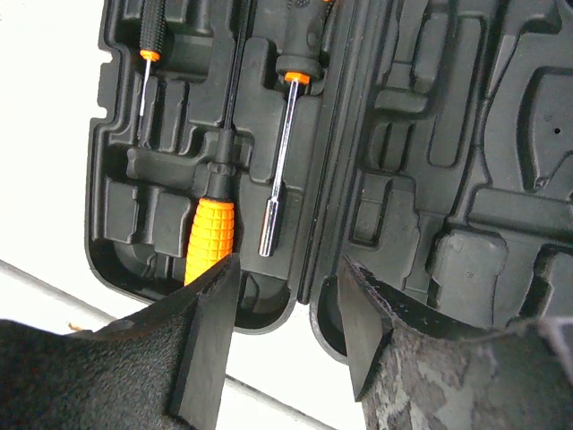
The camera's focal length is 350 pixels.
With the spot at <376, 96> set to zero depth, the spot at <173, 261> sits at 48 mm.
From the spot at <404, 232> to the spot at <353, 365> it is 89 mm.
Between the spot at <353, 365> and the spot at <45, 116>, the more distant from the lens is the spot at <45, 116>.
The spot at <558, 166> appears at a camera distance of 170 mm.
Along the camera's viewing axis, the spot at <404, 232> is 182 mm out.
Seen from the camera, the spot at <298, 218> lies at a depth of 202 mm.
The distance of the spot at <558, 166> from the spot at <376, 96> is about 95 mm.
